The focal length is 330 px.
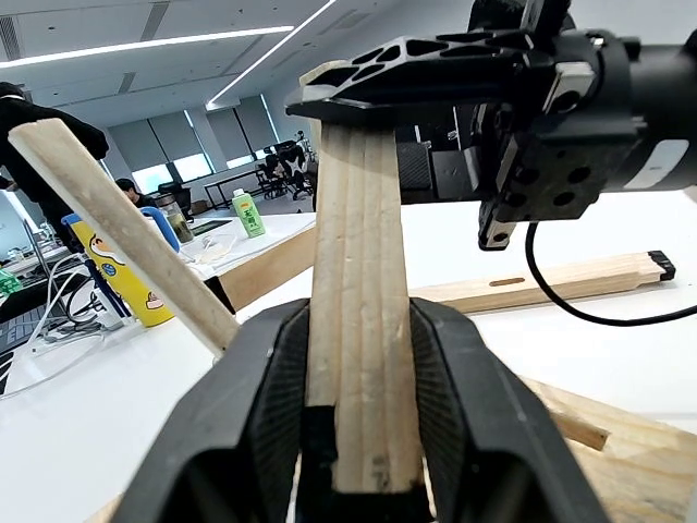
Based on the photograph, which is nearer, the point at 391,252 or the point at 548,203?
the point at 391,252

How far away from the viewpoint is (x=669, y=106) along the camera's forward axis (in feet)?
0.360

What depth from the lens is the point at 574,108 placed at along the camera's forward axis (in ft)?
0.353

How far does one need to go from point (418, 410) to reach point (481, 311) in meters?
0.275

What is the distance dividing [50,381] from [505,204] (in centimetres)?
65.2

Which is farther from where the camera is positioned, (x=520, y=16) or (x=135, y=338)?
(x=135, y=338)

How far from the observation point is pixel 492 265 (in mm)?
404

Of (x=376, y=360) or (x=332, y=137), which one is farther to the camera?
(x=332, y=137)

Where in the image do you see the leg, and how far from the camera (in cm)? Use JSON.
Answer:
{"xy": [354, 272], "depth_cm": 9.1}

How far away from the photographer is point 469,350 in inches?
2.50

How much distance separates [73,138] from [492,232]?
0.613ft

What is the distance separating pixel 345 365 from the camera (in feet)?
0.261

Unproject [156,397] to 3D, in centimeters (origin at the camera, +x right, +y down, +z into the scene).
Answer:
(-21.9, 12.3, 36.3)

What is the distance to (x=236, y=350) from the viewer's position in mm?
66

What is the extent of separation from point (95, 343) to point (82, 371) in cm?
11.1

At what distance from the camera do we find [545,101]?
10.9 centimetres

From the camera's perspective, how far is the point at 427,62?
109 millimetres

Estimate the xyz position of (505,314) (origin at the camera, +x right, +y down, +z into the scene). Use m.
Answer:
(0.142, 0.028, 0.312)
